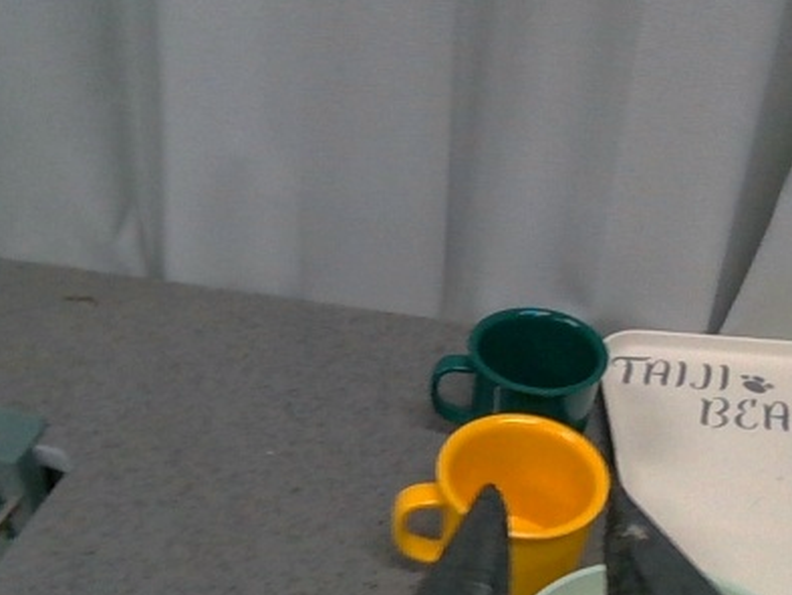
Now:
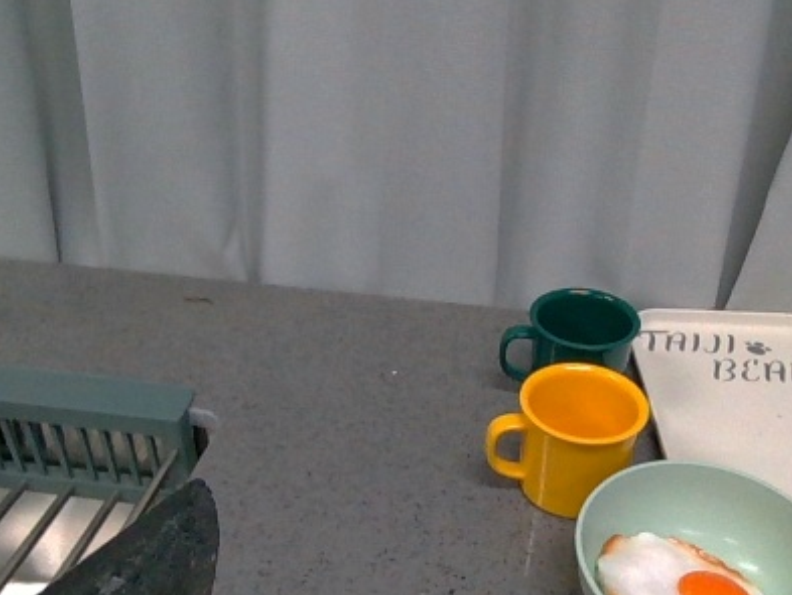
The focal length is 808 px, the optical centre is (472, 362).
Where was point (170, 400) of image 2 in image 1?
[11, 434]
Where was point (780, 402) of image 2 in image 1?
[782, 458]
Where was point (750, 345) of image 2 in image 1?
[748, 381]
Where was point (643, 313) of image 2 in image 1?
[618, 338]
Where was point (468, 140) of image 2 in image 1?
[407, 116]
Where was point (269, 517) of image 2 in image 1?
out of view
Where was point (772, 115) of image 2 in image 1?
[788, 99]
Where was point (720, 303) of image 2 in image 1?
[714, 324]
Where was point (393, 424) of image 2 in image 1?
[292, 475]
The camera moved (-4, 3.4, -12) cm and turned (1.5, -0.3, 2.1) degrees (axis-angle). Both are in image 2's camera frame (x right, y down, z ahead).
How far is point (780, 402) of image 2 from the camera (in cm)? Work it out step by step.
In image 1: (782, 458)
Lens distortion: small
With the camera's turn undone = (782, 458) rotated by (-1.5, 0.3, -2.1) degrees = (792, 468)
Disparity in y = 468 - 402 = 66 px
Pixels from centre = 468 - 362 = 106 px
Depth = (focal length * move down - pixels from centre * move ahead) / disparity = (808 * 3.4 - 106 * (-12)) / 66 = (2747.2 - (-1272)) / 66 = 4019.2 / 66 = 60.9 cm
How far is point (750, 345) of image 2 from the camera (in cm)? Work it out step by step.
In image 1: (748, 381)
Lens distortion: small
With the camera's turn undone = (748, 381) rotated by (-1.5, 0.3, -2.1) degrees = (754, 392)
Disparity in y = 392 - 345 = 47 px
Pixels from centre = 392 - 362 = 30 px
Depth = (focal length * move down - pixels from centre * move ahead) / disparity = (808 * 3.4 - 30 * (-12)) / 47 = (2747.2 - (-360)) / 47 = 3107.2 / 47 = 66.1 cm
